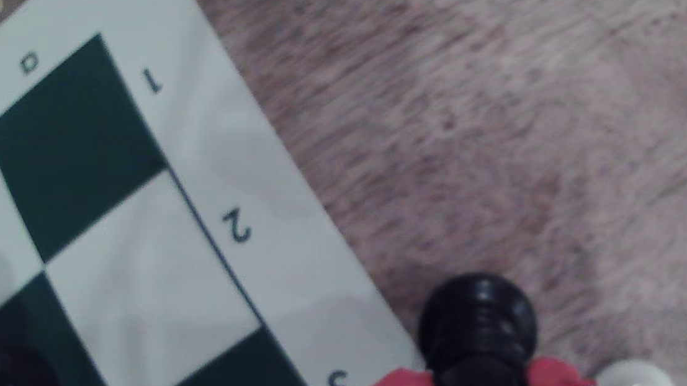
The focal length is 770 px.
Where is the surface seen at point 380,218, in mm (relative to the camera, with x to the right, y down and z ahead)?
(7, 5, 148)

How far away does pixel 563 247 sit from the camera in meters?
0.144

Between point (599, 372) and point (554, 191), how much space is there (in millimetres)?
37

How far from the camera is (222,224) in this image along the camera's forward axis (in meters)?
0.151

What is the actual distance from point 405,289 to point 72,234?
0.072 m

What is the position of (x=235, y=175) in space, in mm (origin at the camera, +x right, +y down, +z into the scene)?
(-22, -4, 152)

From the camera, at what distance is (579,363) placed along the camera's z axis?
0.461 feet

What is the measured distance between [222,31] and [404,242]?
5.9cm

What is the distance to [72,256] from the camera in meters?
0.154

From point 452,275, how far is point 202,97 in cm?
6.3

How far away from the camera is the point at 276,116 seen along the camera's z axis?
0.153m

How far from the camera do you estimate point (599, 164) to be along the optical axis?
0.145 m

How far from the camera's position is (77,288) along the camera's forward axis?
153 millimetres

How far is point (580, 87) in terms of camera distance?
0.485ft

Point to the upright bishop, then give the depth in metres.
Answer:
[477, 354], 0.113 metres
